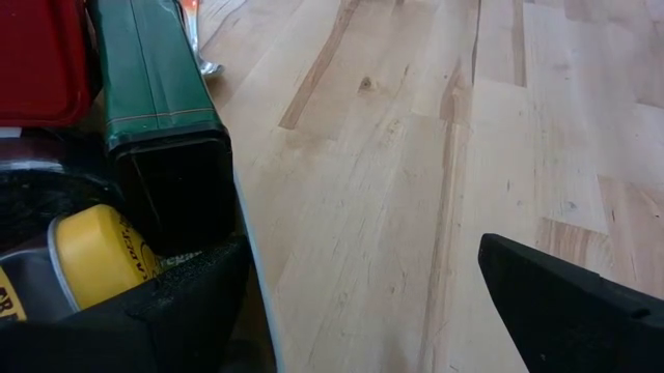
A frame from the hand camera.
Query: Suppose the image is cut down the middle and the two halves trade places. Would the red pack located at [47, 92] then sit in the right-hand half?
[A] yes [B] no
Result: A
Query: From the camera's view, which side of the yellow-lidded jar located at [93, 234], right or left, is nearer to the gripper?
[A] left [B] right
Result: B
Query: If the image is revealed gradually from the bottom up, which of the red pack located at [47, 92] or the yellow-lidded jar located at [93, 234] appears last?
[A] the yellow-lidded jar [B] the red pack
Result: B
